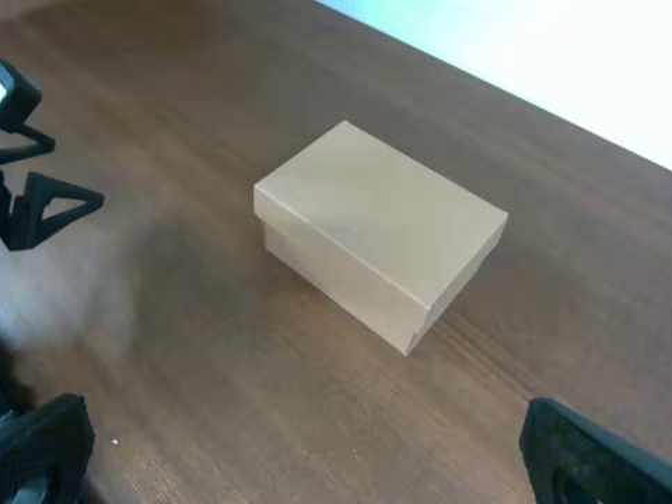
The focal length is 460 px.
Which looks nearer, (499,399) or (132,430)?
(132,430)

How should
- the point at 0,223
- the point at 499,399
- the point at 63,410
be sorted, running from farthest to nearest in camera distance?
the point at 499,399, the point at 0,223, the point at 63,410

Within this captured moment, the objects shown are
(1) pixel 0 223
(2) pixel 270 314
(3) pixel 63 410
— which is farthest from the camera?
(2) pixel 270 314

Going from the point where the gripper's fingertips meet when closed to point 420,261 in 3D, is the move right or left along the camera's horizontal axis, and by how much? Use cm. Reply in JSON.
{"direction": "right", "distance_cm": 7.7}

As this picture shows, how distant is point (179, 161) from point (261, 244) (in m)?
0.178

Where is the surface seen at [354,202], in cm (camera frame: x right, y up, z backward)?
(1.7, 4.6, -42.3)

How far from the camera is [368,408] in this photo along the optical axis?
414 millimetres

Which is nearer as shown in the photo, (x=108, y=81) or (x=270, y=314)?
(x=270, y=314)

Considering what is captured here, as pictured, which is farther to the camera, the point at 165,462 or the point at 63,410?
the point at 165,462

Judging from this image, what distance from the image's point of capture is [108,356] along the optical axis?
42.5 cm

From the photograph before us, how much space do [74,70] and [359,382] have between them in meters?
0.657

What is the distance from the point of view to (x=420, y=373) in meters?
0.437

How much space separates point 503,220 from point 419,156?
22.1 centimetres

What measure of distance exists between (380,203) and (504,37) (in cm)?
42.4

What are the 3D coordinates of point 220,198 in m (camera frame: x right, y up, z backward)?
(-0.143, 0.066, -0.553)

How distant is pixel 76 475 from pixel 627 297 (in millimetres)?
551

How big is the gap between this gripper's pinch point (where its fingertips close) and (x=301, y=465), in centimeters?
32.3

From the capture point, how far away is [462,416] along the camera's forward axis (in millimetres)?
416

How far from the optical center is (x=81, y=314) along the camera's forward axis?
44.9 cm

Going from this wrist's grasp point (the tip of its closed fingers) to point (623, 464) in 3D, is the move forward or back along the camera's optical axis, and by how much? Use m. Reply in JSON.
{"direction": "back", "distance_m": 0.026}

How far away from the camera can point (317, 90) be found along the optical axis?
27.21 inches

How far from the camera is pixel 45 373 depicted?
1.347ft

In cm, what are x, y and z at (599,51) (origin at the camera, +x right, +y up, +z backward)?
(34.3, 26.2, -60.8)

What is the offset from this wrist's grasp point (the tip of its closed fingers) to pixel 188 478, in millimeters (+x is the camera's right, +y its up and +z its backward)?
(-117, -153, -274)

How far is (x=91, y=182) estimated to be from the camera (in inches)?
21.85

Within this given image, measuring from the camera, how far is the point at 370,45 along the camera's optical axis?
77.3cm

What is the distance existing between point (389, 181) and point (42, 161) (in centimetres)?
45.9
